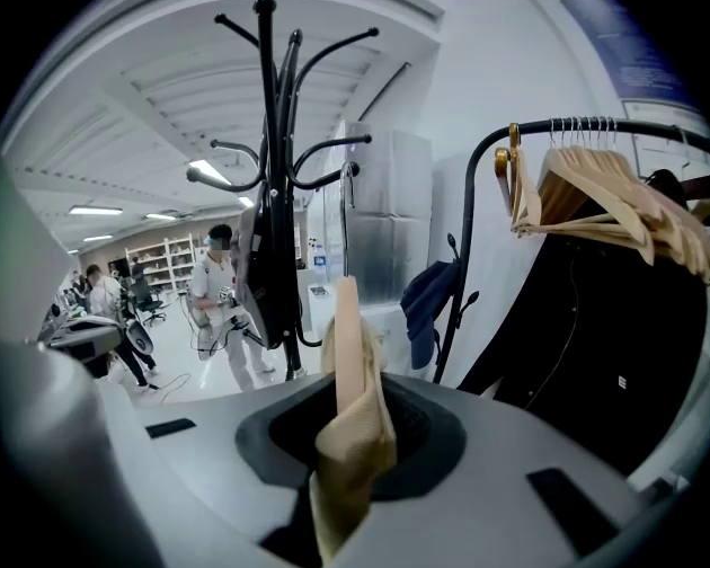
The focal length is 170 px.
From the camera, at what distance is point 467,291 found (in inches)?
23.60

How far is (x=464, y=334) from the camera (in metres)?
0.617

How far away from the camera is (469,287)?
0.589 meters

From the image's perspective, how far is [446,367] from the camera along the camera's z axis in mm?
708

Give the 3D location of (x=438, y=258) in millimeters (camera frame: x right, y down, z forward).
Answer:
(379, -115, 717)

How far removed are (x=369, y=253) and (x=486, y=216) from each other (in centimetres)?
44.1

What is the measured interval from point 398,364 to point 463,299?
40.9 cm

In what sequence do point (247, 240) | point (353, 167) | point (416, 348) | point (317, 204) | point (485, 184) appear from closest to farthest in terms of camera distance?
point (353, 167) < point (247, 240) < point (416, 348) < point (485, 184) < point (317, 204)

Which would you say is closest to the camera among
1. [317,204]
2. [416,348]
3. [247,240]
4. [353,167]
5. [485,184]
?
[353,167]

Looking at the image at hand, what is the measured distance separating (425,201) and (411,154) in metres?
0.182

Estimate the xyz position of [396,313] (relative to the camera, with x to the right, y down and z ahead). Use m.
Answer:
(0.158, 0.115, 0.638)

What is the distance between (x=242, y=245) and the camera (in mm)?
243

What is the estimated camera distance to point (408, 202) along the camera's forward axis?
1.889ft

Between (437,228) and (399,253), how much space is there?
0.254 m

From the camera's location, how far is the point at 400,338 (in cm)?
68.3

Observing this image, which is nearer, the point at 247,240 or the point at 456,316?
the point at 247,240

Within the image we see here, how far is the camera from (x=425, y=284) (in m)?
0.417

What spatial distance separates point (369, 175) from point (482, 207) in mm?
417

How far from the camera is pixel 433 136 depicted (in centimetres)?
61.1

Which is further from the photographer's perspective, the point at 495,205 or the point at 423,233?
the point at 423,233

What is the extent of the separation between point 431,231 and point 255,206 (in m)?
0.731

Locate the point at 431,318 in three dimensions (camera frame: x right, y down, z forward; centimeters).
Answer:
(18.2, 8.2, 38.2)

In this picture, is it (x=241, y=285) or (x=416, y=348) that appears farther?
(x=416, y=348)
